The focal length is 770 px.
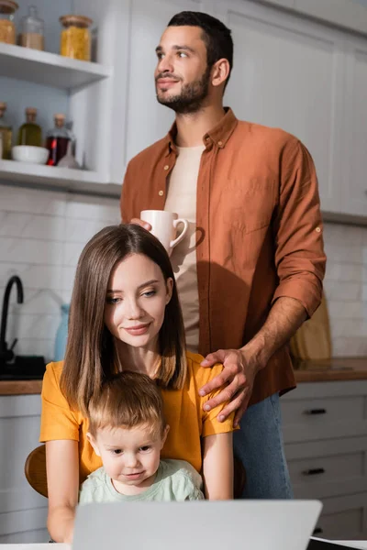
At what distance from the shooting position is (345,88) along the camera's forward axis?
3.58m

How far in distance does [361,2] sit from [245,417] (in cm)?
302

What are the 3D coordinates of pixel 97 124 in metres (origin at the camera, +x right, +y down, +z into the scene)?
(-0.33, -0.58, 2.95)

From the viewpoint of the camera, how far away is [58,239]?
3.13m

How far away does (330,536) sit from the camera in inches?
127

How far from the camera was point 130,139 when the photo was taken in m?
2.92

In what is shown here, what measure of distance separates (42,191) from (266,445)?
1.68 m

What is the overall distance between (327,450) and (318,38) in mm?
1827

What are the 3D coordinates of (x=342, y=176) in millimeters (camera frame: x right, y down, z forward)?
(741, -459, 3578)

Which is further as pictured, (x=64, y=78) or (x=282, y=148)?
(x=64, y=78)

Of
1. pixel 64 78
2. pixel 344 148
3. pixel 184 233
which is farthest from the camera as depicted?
pixel 344 148

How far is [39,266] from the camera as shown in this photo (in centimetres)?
308

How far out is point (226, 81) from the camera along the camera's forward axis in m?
1.94

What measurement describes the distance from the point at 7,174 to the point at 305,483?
5.58 feet

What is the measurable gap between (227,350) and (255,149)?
0.56 meters

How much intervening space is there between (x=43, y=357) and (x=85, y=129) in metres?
0.90

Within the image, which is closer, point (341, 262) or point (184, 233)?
point (184, 233)

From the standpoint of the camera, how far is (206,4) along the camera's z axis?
3.07 meters

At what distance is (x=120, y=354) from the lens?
1.54 m

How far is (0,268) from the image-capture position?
2.97 metres

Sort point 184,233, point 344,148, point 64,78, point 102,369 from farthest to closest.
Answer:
point 344,148
point 64,78
point 184,233
point 102,369

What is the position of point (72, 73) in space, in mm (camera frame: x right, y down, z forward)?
(-421, -761, 2904)

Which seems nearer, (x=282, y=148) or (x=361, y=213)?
(x=282, y=148)
